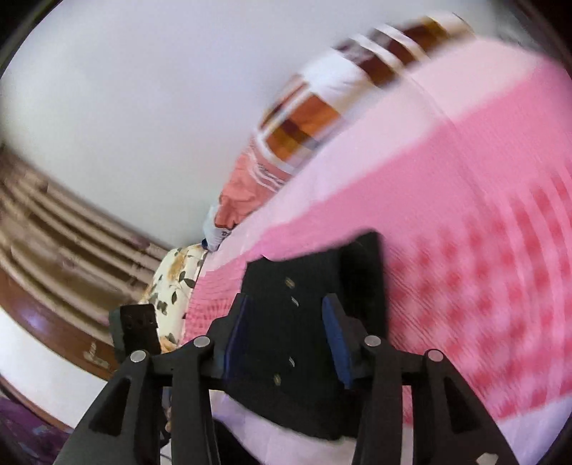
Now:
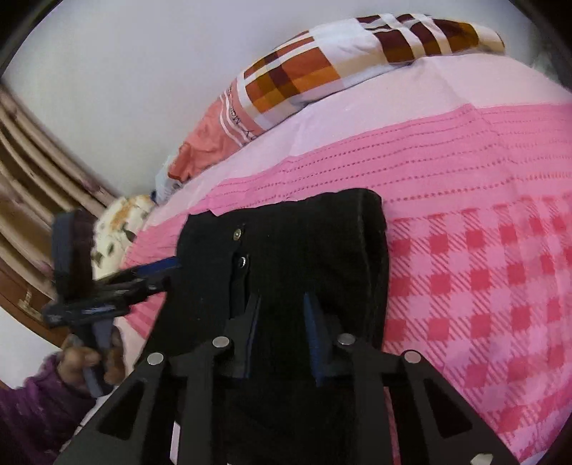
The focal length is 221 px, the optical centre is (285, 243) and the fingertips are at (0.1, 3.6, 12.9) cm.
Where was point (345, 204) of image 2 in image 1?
[358, 245]
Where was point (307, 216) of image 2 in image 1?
[336, 255]
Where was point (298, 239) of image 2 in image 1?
[330, 275]
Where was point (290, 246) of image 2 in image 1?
[325, 280]
